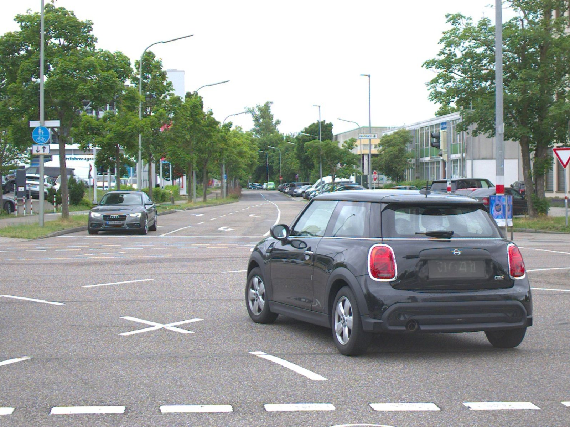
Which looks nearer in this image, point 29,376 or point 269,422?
point 269,422

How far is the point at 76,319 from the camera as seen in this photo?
43.6 ft

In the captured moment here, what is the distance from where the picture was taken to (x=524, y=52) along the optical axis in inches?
1812

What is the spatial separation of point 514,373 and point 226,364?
7.69ft

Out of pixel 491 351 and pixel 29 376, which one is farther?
pixel 491 351

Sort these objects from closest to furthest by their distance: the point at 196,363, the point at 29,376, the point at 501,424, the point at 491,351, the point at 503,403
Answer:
the point at 501,424 → the point at 503,403 → the point at 29,376 → the point at 196,363 → the point at 491,351

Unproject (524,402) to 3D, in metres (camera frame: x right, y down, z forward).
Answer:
(1.68, 1.32, 8.54)

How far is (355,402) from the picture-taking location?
851 centimetres

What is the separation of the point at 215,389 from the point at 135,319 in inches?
176

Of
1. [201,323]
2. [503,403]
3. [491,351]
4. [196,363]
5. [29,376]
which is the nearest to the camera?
[503,403]

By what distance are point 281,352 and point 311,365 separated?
65 centimetres

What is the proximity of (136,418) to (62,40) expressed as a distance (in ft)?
124

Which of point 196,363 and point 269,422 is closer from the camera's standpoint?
point 269,422

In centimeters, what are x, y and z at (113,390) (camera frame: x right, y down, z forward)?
(-124, 127, 883)

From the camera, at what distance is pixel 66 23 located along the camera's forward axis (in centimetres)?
4353

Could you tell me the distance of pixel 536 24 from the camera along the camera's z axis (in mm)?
45637

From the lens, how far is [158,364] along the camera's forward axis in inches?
400

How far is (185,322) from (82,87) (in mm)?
30240

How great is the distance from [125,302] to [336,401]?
6622 millimetres

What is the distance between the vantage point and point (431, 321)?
9.80m

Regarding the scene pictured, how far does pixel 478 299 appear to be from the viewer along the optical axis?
32.8 ft

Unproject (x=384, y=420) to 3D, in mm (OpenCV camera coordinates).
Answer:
(646, 1331, 7882)

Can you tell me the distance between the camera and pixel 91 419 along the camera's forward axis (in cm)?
787
